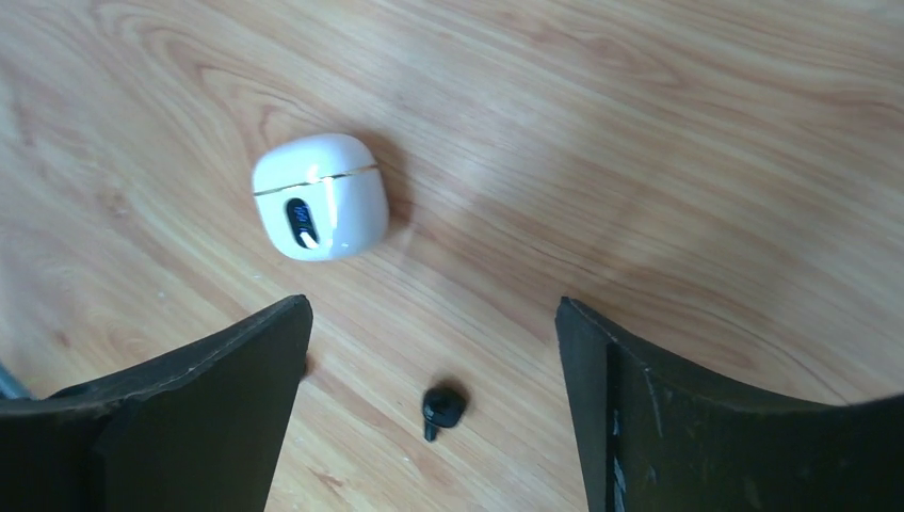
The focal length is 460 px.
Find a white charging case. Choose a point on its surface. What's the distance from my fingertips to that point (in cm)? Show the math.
Where the fingertips would meet: at (429, 308), depth ≈ 14.9 cm
White charging case: at (321, 197), depth ≈ 15.4 cm
Ahead = object depth - fingertip depth = 15.4 - 14.9 = 0.5 cm
Right of the fingertips ≈ -3.7 cm
Down from the fingertips ≈ -3.7 cm
Straight-line distance = √(ahead² + right² + down²) = √(0.5² + (-3.7)² + (-3.7)²) = 5.3 cm
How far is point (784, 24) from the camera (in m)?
0.10
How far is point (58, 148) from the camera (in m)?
0.27
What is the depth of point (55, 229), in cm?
30.3
